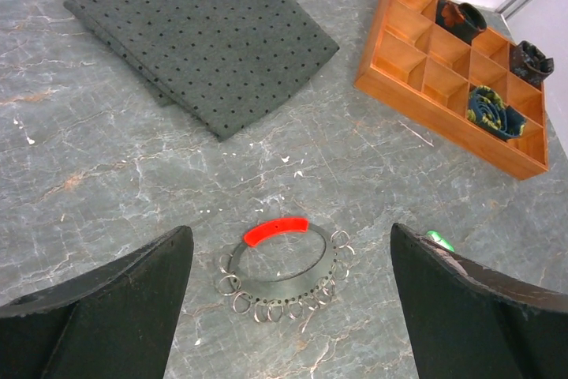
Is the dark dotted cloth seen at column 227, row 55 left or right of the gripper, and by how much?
80 mm left.
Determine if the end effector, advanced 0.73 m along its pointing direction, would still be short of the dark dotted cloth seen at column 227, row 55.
No.
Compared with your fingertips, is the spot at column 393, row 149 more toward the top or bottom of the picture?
Top.
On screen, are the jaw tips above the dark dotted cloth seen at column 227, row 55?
No.
